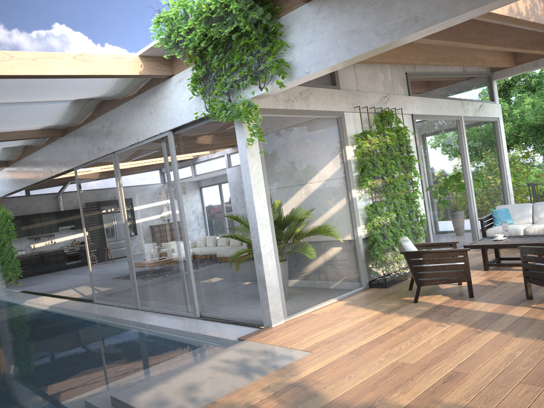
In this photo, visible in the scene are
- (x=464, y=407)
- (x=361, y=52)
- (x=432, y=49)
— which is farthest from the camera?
(x=432, y=49)

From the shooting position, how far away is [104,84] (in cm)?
676

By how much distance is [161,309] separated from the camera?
7527 mm

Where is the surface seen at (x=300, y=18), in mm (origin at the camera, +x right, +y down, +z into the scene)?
(293, -1880, 4771)

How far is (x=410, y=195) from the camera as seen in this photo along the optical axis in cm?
770

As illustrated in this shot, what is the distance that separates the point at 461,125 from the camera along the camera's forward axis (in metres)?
9.69

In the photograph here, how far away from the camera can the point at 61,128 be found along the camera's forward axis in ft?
31.2

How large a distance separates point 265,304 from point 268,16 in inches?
127

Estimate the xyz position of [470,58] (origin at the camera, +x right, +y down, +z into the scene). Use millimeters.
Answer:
(3808, -2799, 9042)

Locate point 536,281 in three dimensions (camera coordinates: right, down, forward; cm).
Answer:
(283, 82, 503)

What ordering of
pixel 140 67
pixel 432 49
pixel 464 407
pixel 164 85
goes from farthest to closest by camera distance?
pixel 432 49 → pixel 164 85 → pixel 140 67 → pixel 464 407

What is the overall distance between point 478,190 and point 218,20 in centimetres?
722

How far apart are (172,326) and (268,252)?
192cm

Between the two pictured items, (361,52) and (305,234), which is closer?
(361,52)

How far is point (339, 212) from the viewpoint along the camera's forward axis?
6.77 meters

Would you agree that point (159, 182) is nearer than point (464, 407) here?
No

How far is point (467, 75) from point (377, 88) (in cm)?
352

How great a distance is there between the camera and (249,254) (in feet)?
19.4

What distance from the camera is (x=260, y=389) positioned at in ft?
12.5

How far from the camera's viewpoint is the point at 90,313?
333 inches

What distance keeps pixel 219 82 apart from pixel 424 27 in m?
2.61

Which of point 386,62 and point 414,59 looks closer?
point 386,62

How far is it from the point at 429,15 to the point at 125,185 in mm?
5698
